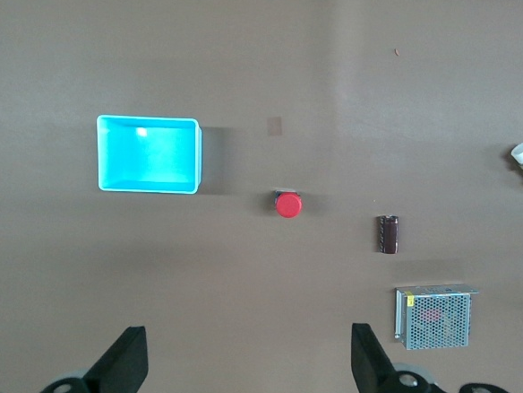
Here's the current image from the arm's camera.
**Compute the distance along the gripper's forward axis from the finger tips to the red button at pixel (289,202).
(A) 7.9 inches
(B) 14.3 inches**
(B)

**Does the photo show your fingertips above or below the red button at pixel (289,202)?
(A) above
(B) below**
(B)

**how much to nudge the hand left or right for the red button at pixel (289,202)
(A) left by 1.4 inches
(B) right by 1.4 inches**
(B)

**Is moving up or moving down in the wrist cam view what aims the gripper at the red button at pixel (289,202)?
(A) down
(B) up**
(B)

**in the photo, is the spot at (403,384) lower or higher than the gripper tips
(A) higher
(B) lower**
(B)

